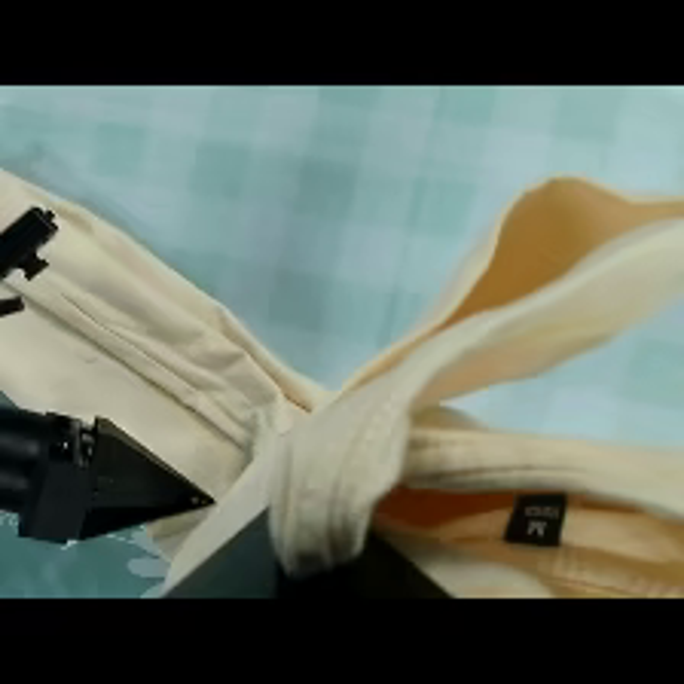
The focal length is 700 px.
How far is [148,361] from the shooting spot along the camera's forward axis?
1.583 feet

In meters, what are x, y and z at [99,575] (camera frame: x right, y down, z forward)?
(-0.142, 0.140, 0.502)

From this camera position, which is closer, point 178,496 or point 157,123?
point 178,496

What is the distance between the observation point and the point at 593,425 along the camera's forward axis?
44.5 cm

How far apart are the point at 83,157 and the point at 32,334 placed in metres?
0.148

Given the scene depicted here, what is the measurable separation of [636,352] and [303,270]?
22.3 cm

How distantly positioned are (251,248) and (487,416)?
201 mm

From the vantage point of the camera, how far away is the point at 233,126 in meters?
0.510

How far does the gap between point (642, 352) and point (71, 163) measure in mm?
426

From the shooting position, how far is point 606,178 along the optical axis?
17.98 inches

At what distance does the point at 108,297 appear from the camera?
19.36 inches

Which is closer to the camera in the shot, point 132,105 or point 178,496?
point 178,496

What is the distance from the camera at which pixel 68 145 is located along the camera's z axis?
1.756ft

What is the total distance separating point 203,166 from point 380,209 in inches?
5.31

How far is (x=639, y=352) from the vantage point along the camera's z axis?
1.452 feet

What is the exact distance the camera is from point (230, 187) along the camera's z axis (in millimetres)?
507

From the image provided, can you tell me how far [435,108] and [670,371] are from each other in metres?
0.232

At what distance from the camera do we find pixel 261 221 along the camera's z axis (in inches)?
19.70

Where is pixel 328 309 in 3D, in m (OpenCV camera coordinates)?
(0.022, -0.049, 0.486)

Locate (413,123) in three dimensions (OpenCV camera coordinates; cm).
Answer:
(8.1, -17.7, 48.4)
